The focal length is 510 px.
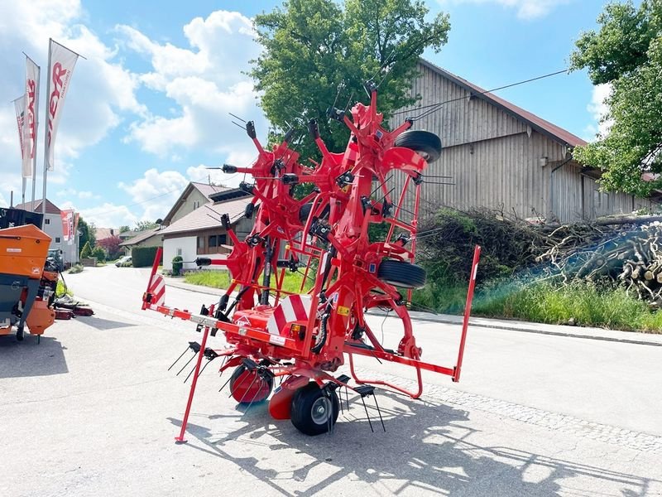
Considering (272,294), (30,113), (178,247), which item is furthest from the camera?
(178,247)

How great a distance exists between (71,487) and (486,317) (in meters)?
13.1

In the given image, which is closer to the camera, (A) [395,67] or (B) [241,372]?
(B) [241,372]

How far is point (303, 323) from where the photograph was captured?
462 centimetres

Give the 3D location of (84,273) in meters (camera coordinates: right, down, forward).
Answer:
(-19.47, 2.00, 40.16)

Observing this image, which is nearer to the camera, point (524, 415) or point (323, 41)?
point (524, 415)

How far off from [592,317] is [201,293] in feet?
54.1

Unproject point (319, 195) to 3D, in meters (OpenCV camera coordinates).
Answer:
(-0.13, -0.55, 5.34)

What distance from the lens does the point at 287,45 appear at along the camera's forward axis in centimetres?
2083

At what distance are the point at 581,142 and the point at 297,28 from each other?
13829mm

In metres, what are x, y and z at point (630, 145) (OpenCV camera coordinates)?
(7.91, -2.73, 13.43)

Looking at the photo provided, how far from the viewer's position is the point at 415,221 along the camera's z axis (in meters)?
6.09

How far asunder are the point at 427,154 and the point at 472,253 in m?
11.2

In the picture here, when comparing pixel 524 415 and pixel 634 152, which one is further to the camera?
pixel 634 152

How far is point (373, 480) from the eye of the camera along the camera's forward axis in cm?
384

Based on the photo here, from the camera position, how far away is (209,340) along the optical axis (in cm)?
946

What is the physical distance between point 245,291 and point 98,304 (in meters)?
12.7

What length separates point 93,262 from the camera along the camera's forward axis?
6053cm

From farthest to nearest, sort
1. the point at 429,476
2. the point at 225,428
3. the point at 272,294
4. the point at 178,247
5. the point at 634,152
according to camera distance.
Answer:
the point at 178,247, the point at 634,152, the point at 272,294, the point at 225,428, the point at 429,476

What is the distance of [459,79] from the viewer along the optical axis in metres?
22.1

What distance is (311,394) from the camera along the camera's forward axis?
470cm

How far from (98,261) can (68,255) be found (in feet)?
44.2

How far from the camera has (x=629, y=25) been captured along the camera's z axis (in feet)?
49.7
